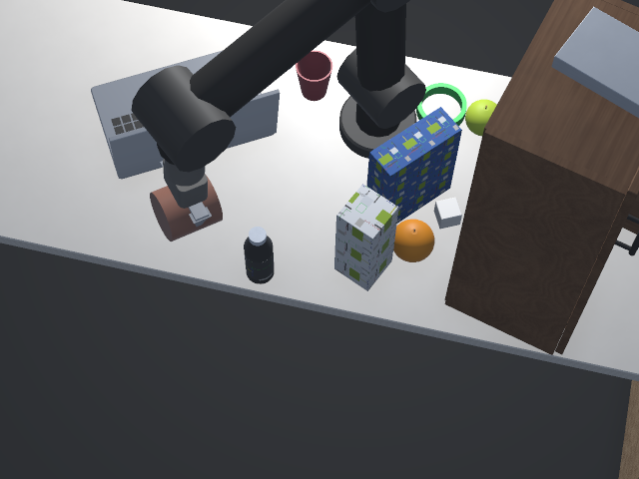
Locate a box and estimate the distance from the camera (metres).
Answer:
[415,163], 2.216 metres

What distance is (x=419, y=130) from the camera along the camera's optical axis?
87.81 inches

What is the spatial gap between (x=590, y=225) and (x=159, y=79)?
66.0 centimetres

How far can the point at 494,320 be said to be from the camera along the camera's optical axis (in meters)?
2.271

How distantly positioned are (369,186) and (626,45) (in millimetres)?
610

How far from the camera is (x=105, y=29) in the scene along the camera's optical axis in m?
2.567

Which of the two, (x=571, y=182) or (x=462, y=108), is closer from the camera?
(x=571, y=182)

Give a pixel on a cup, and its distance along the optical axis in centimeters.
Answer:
[315,75], 250.3 centimeters

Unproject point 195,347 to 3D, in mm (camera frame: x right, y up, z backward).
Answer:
(-287, -250, -3056)

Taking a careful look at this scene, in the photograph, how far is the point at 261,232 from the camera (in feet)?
7.253

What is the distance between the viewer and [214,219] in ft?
7.229

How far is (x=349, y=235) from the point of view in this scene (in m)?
2.184

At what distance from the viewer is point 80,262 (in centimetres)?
315.0

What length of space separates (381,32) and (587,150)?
18.56 inches

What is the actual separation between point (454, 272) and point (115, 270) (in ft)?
3.886

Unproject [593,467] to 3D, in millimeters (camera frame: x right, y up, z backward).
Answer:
(608, -506, -2937)

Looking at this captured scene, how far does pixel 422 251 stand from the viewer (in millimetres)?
2300

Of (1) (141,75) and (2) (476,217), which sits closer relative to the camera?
(2) (476,217)
